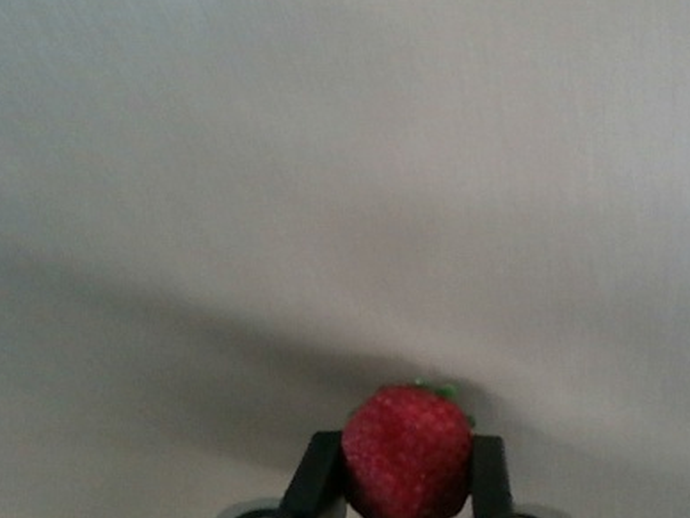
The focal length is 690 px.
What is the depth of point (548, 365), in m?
0.17
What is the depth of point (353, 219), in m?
0.16
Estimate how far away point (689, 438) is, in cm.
16.9
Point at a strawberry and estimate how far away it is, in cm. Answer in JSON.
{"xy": [406, 442], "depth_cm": 14.7}
